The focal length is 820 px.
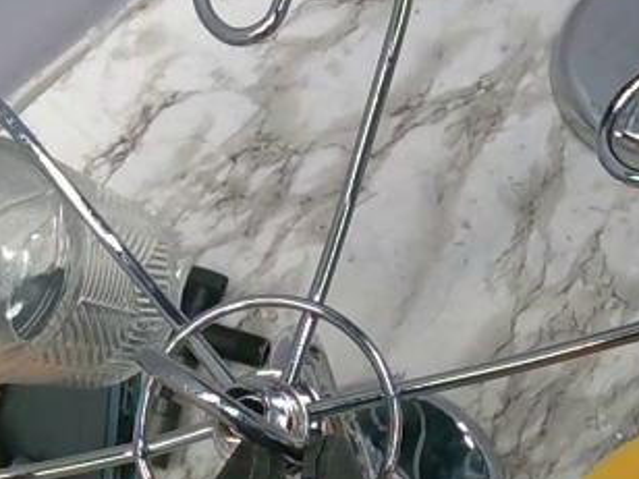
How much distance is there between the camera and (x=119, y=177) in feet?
1.86

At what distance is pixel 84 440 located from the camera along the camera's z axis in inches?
17.90

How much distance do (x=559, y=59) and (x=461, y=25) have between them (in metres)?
0.07

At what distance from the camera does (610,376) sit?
473 mm

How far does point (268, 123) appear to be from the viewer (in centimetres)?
56.7

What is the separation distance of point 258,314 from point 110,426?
0.380ft

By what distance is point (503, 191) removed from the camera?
526 millimetres

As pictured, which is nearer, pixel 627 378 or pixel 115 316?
pixel 115 316

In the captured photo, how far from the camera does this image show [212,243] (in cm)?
53.9

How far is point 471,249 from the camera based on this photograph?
0.51 meters

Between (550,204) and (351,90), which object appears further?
(351,90)

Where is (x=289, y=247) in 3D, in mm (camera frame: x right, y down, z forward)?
(-19, 6, 531)

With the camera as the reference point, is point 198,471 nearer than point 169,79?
Yes

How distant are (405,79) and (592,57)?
12.0 centimetres

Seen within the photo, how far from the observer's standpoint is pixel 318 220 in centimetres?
53.5

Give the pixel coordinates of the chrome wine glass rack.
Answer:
(252, 399)

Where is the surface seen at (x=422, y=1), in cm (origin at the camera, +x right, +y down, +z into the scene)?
(7.1, -16.2, 58.6)

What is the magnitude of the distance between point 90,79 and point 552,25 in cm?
32.3
